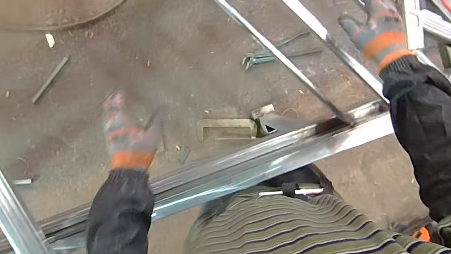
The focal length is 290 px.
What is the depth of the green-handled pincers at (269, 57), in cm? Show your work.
Edge pixels: (244, 67), (321, 48)
Real span ≈ 39.7 cm
Span in pixels = √((321 - 244)² + (67 - 48)²) = 79 px
Depth = focal length × real span / span in pixels = 290 × 39.7 / 79 = 145.7 cm
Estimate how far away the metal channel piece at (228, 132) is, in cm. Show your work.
Edge pixels: (196, 130), (257, 127)
Real span ≈ 31.3 cm
Span in pixels = √((257 - 196)² + (130 - 127)²) = 61 px
Depth = focal length × real span / span in pixels = 290 × 31.3 / 61 = 148.8 cm
